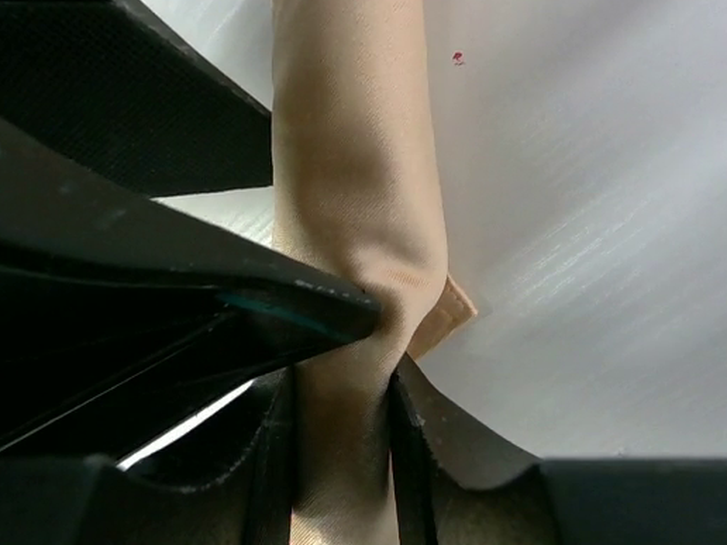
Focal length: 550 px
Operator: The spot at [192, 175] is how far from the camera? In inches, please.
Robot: Approximately 5.2 inches.
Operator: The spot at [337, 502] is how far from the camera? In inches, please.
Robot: Approximately 4.9 inches.
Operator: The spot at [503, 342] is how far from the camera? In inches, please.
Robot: Approximately 5.7 inches.
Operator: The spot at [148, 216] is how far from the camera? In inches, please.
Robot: Approximately 2.7 inches.
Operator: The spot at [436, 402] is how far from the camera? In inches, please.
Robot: Approximately 4.0 inches.
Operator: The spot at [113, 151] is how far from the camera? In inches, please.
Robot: Approximately 4.6 inches.
